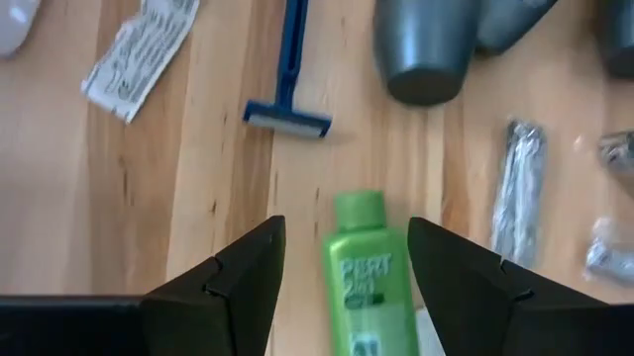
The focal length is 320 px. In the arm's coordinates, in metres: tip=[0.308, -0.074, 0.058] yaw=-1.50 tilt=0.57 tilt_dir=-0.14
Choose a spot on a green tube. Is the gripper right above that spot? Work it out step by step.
Green tube: at (369, 272)
Where the gripper would land: (336, 238)
Offset right in the picture ≈ 0.013 m
Offset up in the picture ≈ -0.014 m
Picture right, in the arm's axes = (cos(yaw), sin(yaw)) = (cos(-1.50), sin(-1.50)) = (0.071, -0.997)
Picture up, in the arm's axes = (-sin(yaw), cos(yaw)) = (0.997, 0.071)
Move = offset right × picture right + offset up × picture up = 0.013 × (0.071, -0.997) + (-0.014) × (0.997, 0.071) = (-0.013, -0.014) m
New position = tip + move = (0.308, -0.074) + (-0.013, -0.014) = (0.295, -0.088) m
Length of the move = √((-0.013)² + (-0.014)²) = 0.019 m
Lined up (within 0.02 m)? 0.019 < 0.02, so yes
